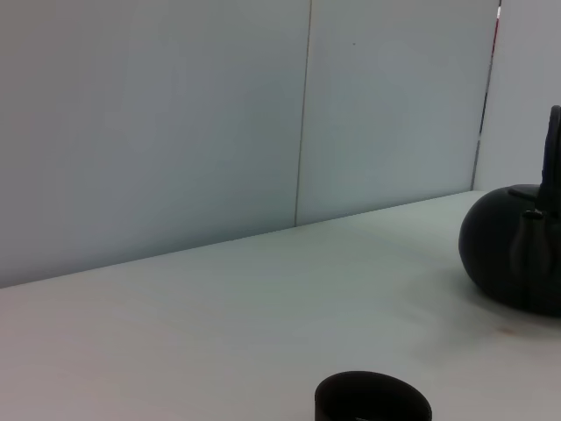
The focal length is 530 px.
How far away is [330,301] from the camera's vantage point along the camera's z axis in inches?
16.58

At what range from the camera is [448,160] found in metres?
0.83

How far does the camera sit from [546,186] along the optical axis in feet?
1.28

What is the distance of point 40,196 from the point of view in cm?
43.6

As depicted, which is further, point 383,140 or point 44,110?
point 383,140

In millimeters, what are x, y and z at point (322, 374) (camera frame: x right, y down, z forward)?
(28, 95, 314)

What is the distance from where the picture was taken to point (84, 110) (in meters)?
0.44

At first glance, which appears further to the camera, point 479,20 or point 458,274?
point 479,20

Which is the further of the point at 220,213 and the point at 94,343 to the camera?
the point at 220,213

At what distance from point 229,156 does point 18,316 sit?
0.26 meters

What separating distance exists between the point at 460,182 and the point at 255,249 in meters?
0.47

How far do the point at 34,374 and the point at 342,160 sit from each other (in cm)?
45.4

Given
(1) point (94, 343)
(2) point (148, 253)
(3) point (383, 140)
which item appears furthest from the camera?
(3) point (383, 140)

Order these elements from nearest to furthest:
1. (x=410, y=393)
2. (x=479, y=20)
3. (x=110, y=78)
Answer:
(x=410, y=393) < (x=110, y=78) < (x=479, y=20)

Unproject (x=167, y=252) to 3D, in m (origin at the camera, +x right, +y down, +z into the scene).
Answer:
(-0.105, 0.039, 0.528)

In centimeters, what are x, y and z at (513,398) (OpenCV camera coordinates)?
(13.3, 10.4, 30.0)

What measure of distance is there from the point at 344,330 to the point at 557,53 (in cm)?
62.5

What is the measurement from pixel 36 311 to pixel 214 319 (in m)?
0.12

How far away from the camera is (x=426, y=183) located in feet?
2.64

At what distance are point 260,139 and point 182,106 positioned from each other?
10.3cm

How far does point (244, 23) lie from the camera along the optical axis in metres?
0.53

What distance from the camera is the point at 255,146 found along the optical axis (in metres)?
0.57

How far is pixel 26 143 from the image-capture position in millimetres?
421
